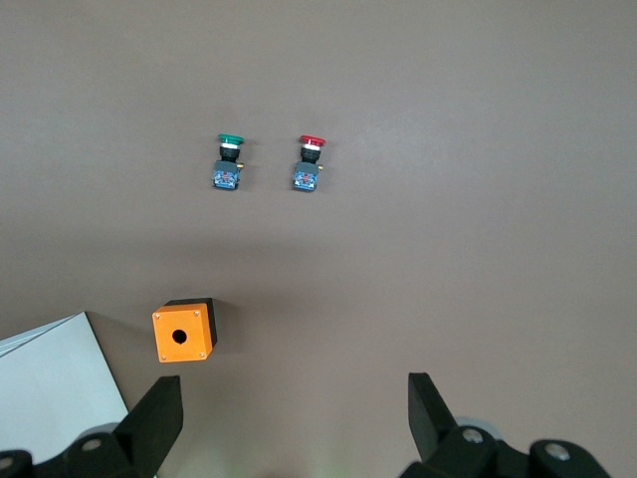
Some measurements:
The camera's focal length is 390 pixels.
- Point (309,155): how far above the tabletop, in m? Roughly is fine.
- Measured up from the tabletop, point (309,155) is at 0.02 m.
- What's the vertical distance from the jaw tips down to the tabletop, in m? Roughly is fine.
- The fingertips are 0.45 m off the tabletop.
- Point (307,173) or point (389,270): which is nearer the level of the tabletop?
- The one that's lower is point (389,270).
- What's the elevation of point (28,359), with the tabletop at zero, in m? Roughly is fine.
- Relative to the tabletop, the height of point (28,359) is 0.15 m.
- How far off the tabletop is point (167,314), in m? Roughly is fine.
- Relative to the tabletop, the height of point (167,314) is 0.06 m.
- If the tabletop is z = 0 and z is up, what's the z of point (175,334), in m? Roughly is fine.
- Point (175,334) is 0.06 m above the tabletop.
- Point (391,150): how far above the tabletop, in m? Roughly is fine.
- Relative to the tabletop, the height of point (391,150) is 0.00 m.
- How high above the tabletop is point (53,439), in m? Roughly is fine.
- Point (53,439) is 0.16 m above the tabletop.
